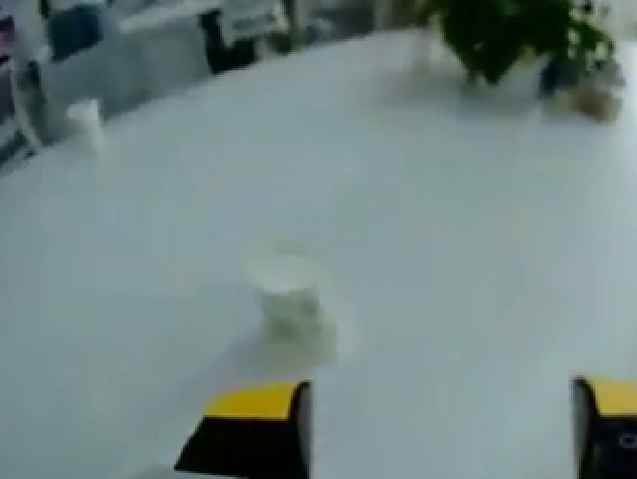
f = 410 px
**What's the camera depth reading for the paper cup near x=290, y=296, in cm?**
29.0 centimetres.

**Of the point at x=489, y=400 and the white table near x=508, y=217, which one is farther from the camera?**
The white table near x=508, y=217.

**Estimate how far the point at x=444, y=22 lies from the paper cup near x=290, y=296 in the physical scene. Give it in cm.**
64.4 centimetres.

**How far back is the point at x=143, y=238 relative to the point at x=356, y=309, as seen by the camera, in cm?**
12.1 centimetres.

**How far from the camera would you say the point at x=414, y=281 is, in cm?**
39.1 centimetres.

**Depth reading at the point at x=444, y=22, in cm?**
67.7 centimetres.

